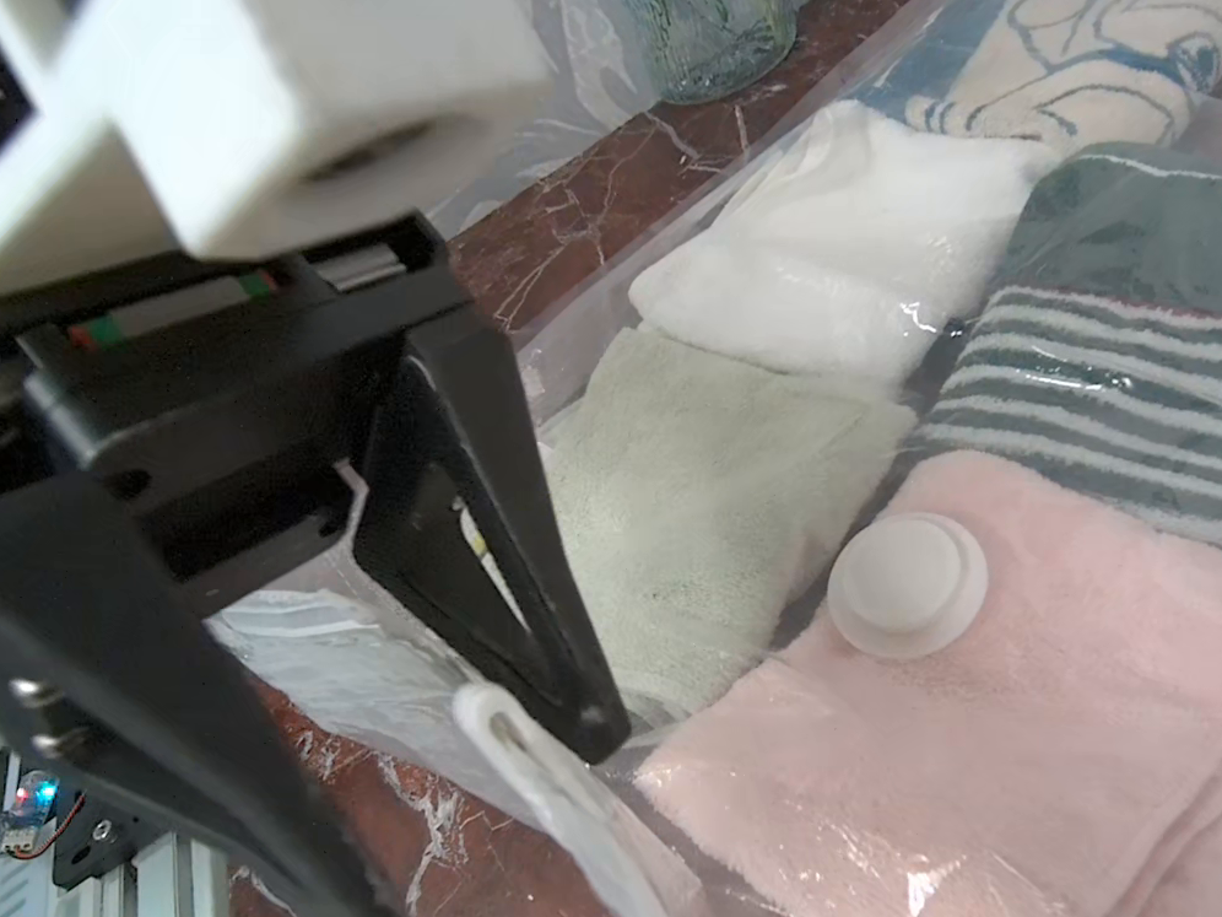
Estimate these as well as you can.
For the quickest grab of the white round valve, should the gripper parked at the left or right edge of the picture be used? right
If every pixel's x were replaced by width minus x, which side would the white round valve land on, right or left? left
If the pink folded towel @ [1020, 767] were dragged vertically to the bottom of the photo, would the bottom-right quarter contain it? yes
